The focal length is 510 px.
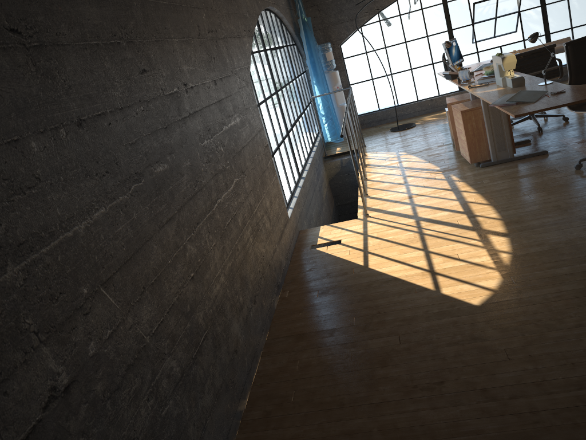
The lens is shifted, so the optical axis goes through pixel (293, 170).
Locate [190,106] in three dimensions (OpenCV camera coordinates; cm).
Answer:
(-51, -32, 253)

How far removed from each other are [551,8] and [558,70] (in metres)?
12.9

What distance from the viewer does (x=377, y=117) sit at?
815 centimetres

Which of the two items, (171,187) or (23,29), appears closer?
(23,29)

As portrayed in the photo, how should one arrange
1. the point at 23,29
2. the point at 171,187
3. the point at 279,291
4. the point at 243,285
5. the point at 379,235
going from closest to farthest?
the point at 23,29 → the point at 171,187 → the point at 243,285 → the point at 279,291 → the point at 379,235

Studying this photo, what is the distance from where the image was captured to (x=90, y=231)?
59.0 inches

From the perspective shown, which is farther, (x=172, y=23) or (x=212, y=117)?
(x=212, y=117)

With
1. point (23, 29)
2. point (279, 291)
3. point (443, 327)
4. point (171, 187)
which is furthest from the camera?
point (279, 291)

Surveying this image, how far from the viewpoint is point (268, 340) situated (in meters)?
2.86

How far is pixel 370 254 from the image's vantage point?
3586 millimetres

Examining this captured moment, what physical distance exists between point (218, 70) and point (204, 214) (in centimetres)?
110

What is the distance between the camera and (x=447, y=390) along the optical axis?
2111mm

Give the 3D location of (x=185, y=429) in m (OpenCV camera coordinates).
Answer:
(-0.38, 0.91, 1.78)

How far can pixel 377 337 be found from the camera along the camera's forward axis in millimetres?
2603

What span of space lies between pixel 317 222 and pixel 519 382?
3.48 metres

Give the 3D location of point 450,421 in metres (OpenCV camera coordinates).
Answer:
(0.61, 0.97, 1.95)

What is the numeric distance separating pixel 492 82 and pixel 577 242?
215cm

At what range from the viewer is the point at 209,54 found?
3.01m

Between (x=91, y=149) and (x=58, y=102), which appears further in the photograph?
(x=91, y=149)

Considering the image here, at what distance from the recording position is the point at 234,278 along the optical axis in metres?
2.60

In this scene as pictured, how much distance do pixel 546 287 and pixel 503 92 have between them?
196cm

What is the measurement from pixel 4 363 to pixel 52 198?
44 centimetres

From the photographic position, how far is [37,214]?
1.30 metres
